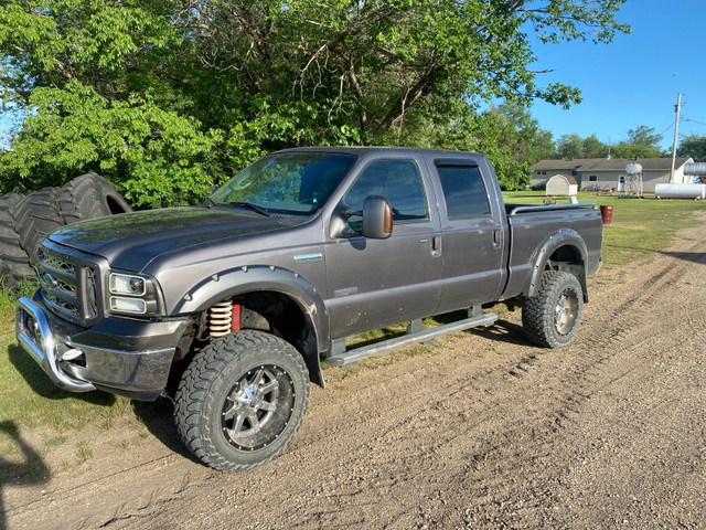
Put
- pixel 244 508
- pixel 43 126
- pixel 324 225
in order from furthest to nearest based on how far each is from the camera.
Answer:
pixel 43 126
pixel 324 225
pixel 244 508

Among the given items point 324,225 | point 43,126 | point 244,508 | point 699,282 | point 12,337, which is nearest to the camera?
point 244,508

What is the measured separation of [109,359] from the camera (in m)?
2.96

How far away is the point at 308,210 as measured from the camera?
381cm

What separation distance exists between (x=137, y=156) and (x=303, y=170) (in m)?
5.14

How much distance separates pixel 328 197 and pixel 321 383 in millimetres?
1410

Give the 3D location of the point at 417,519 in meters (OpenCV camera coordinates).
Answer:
(0.36, 1.43, 2.83)

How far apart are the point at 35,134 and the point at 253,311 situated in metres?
6.41

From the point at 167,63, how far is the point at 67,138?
3.66 meters

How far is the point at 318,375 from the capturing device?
374 centimetres

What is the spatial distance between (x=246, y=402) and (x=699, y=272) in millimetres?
10363

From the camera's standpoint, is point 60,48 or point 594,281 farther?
point 594,281

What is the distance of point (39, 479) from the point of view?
317 centimetres

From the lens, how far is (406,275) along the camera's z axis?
13.9 ft

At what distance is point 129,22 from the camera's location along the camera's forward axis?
819 centimetres

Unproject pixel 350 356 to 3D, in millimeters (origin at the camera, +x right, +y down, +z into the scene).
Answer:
(-21, 709, 3920)

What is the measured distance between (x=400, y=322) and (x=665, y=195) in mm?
48401

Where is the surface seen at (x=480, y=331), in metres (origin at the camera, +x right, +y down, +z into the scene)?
(1.64, 0.86, 6.47)

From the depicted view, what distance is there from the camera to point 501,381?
484 cm

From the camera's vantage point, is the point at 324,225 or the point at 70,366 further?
the point at 324,225

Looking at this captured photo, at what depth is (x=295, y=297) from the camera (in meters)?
3.48

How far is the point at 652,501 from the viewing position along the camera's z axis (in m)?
2.99

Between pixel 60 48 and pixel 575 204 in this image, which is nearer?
pixel 575 204
